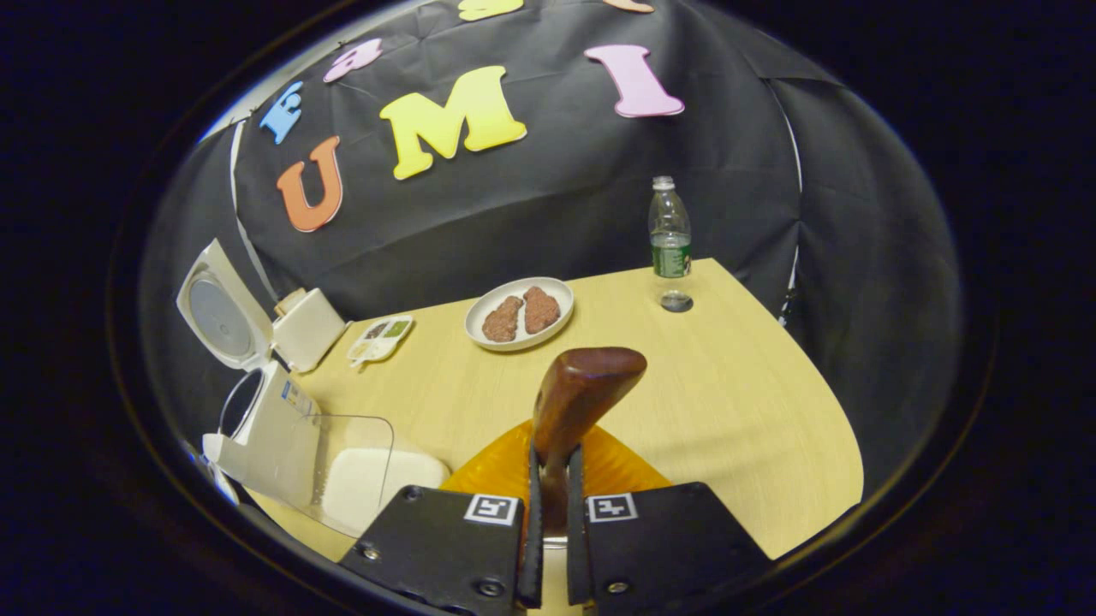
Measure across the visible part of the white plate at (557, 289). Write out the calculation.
Physical span ≈ 20.2 cm
Opposite edges: (465, 328), (573, 301)
Span in the image = √((573 - 465)² + (328 - 301)²) = 111 px
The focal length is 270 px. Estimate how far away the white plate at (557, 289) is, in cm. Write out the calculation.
Distance from the camera = focal length × physical span / span in the image = 270 × 20.2 / 111 = 49.1 cm
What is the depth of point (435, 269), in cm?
67.2
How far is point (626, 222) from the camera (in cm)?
59.2
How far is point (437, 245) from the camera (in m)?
0.639
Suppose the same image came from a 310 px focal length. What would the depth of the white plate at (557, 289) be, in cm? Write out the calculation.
Distance from the camera = focal length × physical span / span in the image = 310 × 20.2 / 111 = 56.4 cm
